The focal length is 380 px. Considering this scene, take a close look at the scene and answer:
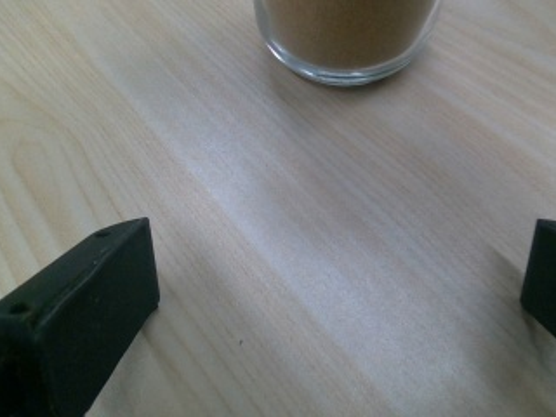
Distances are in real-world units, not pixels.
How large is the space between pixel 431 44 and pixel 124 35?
100mm

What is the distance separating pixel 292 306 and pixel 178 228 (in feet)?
0.109

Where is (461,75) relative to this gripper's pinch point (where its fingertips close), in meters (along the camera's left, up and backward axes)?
(-0.040, 0.048, -0.001)

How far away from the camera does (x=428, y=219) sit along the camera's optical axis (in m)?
0.090

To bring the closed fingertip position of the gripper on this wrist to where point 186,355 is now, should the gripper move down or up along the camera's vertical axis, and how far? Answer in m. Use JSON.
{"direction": "down", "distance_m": 0.024}

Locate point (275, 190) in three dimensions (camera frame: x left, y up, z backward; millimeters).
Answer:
(0, 5, -96)

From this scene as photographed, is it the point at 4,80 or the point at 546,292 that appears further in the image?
the point at 4,80

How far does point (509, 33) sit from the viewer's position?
0.395 feet

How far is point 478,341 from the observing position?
7.6 centimetres

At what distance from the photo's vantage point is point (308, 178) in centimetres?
9.7

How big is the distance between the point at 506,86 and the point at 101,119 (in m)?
0.120

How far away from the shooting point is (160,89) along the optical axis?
0.375ft

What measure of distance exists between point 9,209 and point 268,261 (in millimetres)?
66

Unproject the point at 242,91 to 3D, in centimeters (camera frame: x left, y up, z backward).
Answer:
(1.0, 3.5, -11.2)

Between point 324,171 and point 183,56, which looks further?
point 183,56

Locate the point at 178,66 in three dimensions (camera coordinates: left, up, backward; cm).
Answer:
(3.0, 4.4, -11.8)

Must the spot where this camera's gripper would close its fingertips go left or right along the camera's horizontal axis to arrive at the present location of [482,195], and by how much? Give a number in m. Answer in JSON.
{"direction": "right", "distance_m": 0.035}

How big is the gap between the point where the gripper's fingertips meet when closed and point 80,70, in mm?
91

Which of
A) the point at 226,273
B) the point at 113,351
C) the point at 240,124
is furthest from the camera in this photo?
the point at 240,124

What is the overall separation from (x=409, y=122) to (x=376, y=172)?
0.067 ft

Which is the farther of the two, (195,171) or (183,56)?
(183,56)

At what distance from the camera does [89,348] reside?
0.186 ft

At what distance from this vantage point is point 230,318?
82mm

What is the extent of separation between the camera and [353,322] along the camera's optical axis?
8.0 cm

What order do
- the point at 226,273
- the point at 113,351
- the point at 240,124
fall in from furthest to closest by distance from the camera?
1. the point at 240,124
2. the point at 226,273
3. the point at 113,351

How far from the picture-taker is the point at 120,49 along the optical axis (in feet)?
0.403

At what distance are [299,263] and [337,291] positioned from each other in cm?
1.1
